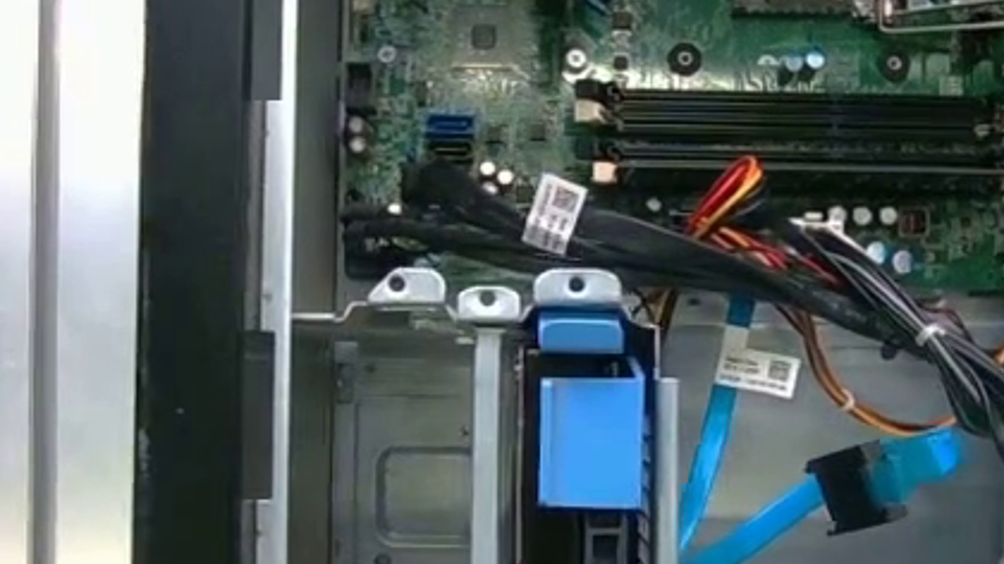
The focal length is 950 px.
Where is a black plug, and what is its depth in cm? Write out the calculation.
Pixel: (859, 486)
Opposite edges: (839, 449), (869, 527)
Size in pixels = sqrt((869 - 839)^2 + (527 - 449)^2) = 84 px
True size ≈ 1.4 cm
Depth = focal length * true size / size in pixels = 950 * 1.4 / 84 = 15.8 cm
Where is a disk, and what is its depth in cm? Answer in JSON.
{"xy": [591, 438], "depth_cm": 19.1}
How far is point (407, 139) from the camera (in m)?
0.33
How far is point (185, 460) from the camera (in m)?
0.17
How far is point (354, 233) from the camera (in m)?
0.30
